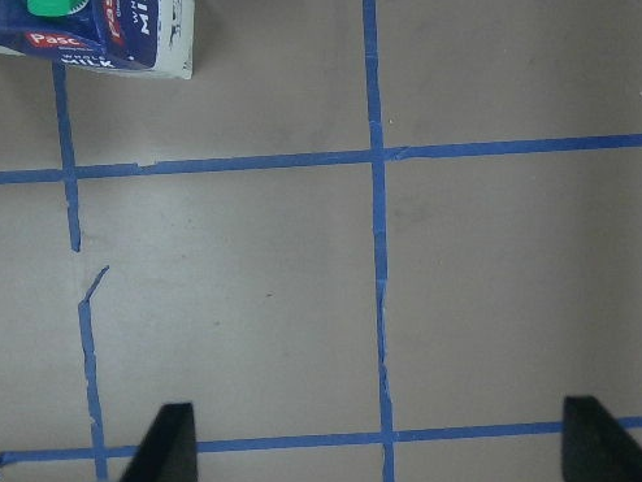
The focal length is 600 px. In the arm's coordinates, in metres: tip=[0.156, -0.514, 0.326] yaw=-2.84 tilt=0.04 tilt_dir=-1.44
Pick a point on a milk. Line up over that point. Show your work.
Milk: at (73, 0)
Where the gripper would land: (343, 238)
Error right in the image ≈ -0.126 m
Error up in the image ≈ 0.141 m
Image right, in the arm's axes = (cos(yaw), sin(yaw)) = (cos(-2.84), sin(-2.84)) = (-0.955, -0.297)
Image up, in the arm's axes = (-sin(yaw), cos(yaw)) = (0.297, -0.955)
Move = error right × image right + error up × image up = -0.126 × (-0.955, -0.297) + 0.141 × (0.297, -0.955) = (0.162, -0.097) m
Target = tip + move = (0.156, -0.514) + (0.162, -0.097) = (0.318, -0.611) m
Length of the move = √(0.162² + (-0.097)²) = 0.189 m
Lined up already (within 0.02 m)? 0.189 ≥ 0.02, so no
